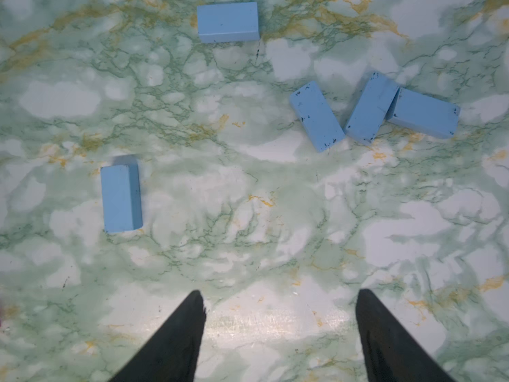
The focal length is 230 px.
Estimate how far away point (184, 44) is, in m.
0.241
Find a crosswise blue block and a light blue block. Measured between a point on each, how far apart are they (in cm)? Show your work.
Crosswise blue block: pixel (420, 112), depth ≈ 22.3 cm
Light blue block: pixel (121, 192), depth ≈ 21.8 cm
Offset across the image ≈ 29.5 cm
Depth offset = 22.3 − 21.8 = 0.5 cm
Straight-line distance = √(offset across the image² + depth offset²) = √(29.5² + 0.5²) = 29.5 cm
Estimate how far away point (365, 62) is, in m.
0.241
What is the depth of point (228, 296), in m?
0.229
